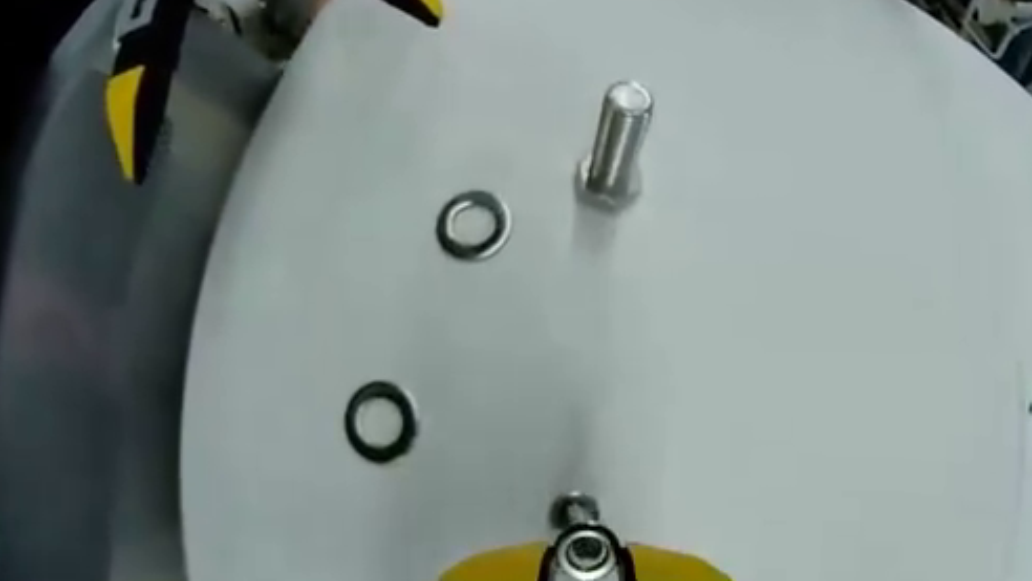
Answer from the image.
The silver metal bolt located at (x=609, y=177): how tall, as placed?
6.6 cm
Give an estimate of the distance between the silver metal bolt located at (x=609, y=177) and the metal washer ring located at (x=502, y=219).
5.3 cm
